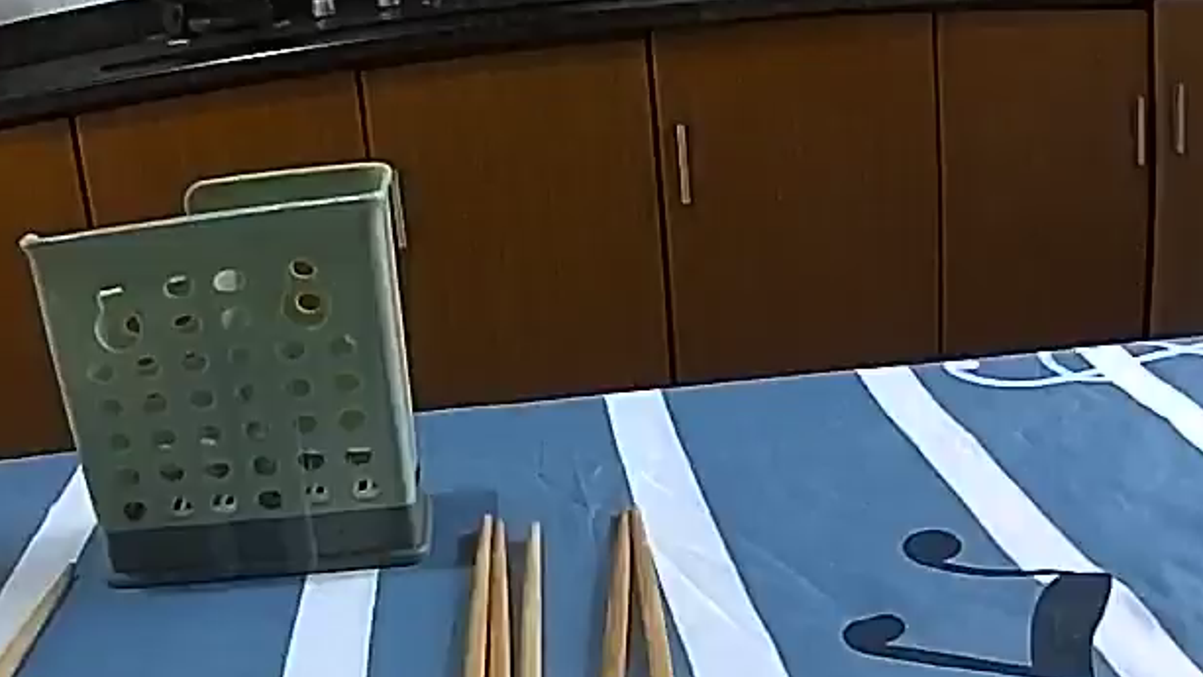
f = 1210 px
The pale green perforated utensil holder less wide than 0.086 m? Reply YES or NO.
NO.
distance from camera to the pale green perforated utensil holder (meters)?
The pale green perforated utensil holder sits about 0.42 m away.
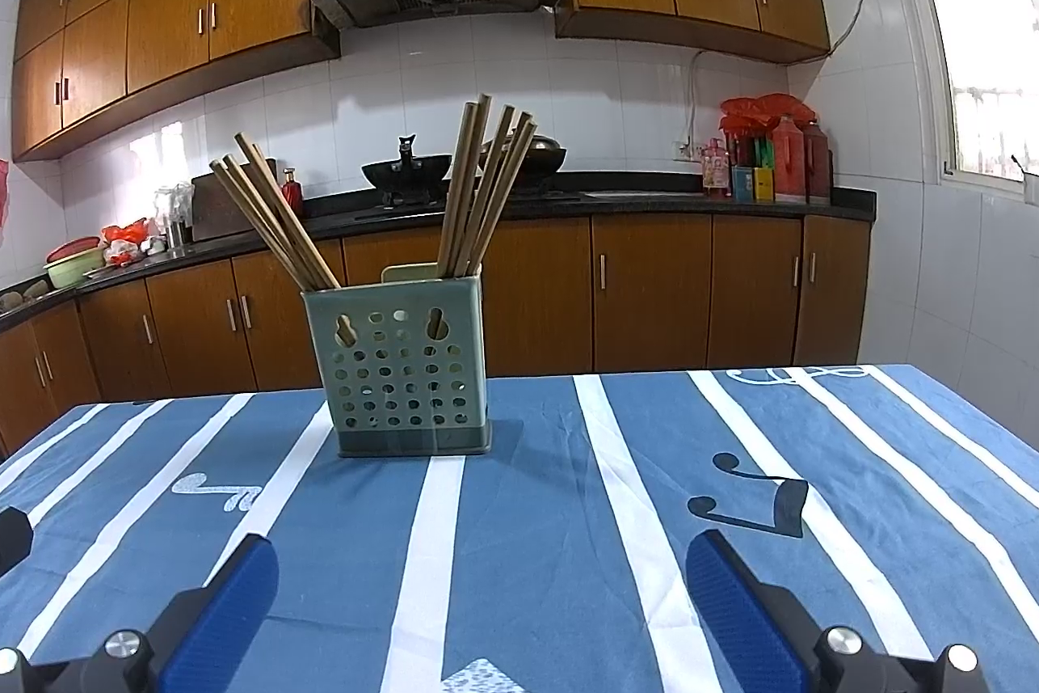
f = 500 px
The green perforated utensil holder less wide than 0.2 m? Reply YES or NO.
YES.
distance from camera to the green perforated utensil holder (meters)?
The green perforated utensil holder sits about 0.36 m away.
